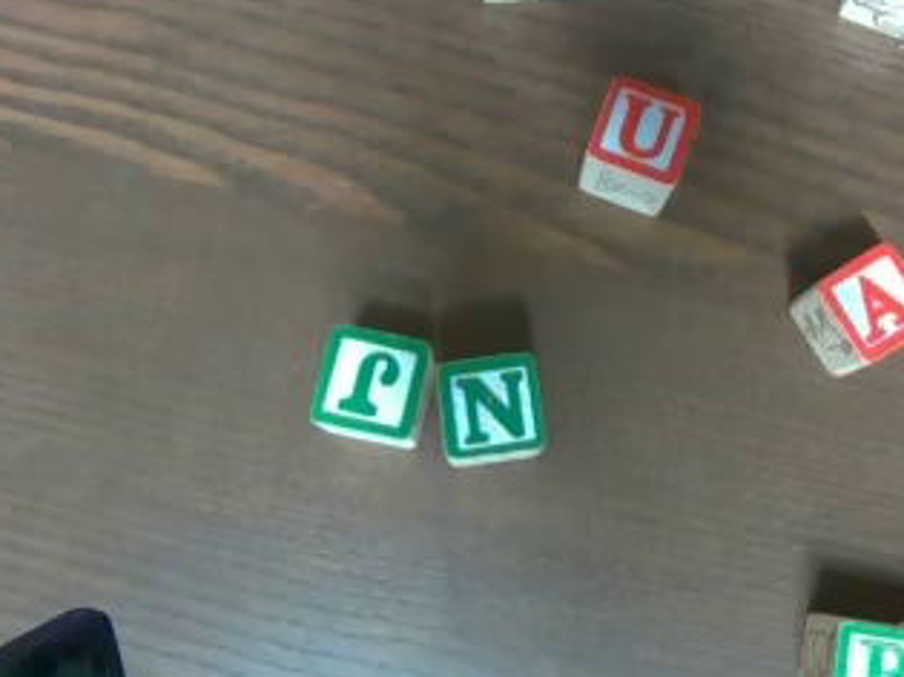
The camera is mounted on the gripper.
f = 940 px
To slide the green-edged cube at 865,664 away from the green-faced cube at 374,368, which way do I push it, left or right, from the camera's view? Answer: right
If we want the green-edged cube at 865,664 and the green-faced cube at 374,368 less likely to touch, which way should the green-faced cube at 374,368 be nudged sideways in the picture, right or left? Answer: left
